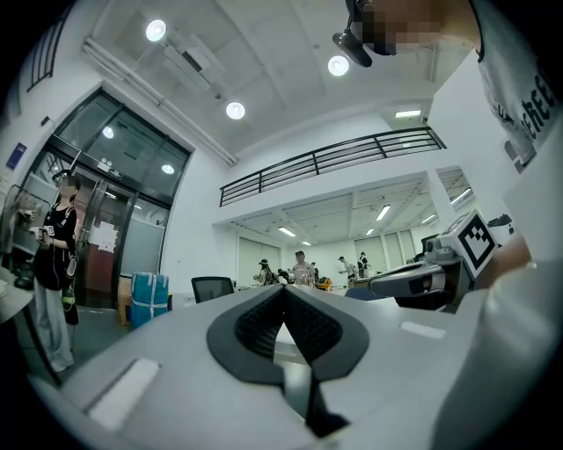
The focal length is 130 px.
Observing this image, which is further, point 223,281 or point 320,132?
point 320,132

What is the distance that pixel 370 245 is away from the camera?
19.341 ft

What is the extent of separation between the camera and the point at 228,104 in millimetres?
2907

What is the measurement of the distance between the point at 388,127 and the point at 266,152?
341.6 centimetres

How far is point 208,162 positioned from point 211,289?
152.83 inches

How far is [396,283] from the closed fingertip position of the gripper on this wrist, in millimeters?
151

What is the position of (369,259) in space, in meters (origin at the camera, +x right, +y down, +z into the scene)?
(4.219, 1.867, 5.727)

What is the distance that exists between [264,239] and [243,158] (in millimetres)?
3331

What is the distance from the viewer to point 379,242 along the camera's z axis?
5.732m

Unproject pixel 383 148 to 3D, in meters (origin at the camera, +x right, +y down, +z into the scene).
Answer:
(2.149, -1.567, 2.241)

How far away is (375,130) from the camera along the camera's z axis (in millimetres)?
2475

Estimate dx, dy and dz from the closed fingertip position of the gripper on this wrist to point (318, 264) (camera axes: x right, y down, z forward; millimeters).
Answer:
(1793, 2171, 6405)

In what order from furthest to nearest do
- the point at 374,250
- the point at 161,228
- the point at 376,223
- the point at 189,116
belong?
the point at 374,250
the point at 376,223
the point at 189,116
the point at 161,228

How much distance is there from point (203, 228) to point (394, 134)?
5246mm

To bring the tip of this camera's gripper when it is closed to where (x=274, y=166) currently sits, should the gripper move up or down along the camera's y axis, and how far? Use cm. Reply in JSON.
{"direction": "up", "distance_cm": 148.8}

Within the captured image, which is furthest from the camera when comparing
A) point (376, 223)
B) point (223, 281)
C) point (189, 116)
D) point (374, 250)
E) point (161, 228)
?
point (374, 250)

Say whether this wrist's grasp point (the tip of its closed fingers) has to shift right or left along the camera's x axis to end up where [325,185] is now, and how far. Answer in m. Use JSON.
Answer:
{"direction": "right", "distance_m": 0.782}

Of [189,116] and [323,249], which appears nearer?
[189,116]

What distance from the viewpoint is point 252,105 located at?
3.080 meters

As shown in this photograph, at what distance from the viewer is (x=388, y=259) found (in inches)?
210.33

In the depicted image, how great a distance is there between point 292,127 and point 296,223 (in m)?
3.120

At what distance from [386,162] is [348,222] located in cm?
276.5

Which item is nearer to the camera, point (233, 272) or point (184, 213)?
point (184, 213)

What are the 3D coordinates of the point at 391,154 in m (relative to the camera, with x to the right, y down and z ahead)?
(2.254, -1.425, 2.167)

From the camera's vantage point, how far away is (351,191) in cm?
237.8

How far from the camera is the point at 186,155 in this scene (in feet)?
10.489

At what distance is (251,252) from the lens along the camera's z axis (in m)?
4.879
